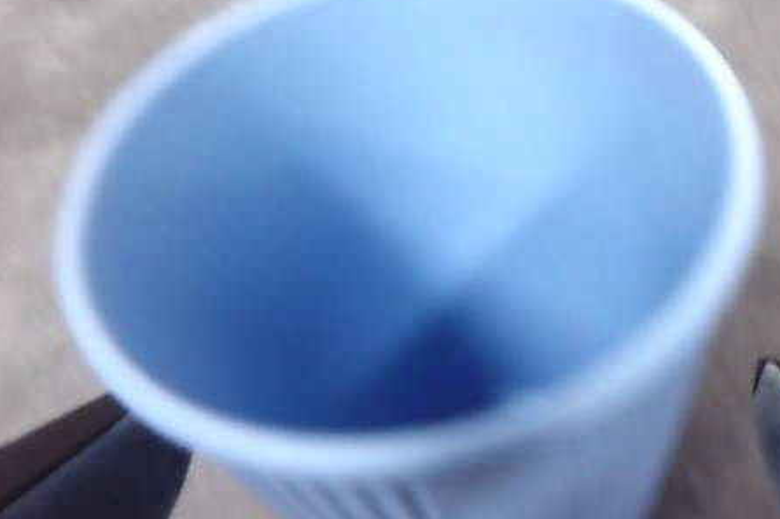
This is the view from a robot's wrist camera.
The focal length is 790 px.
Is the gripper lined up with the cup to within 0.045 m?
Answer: Yes
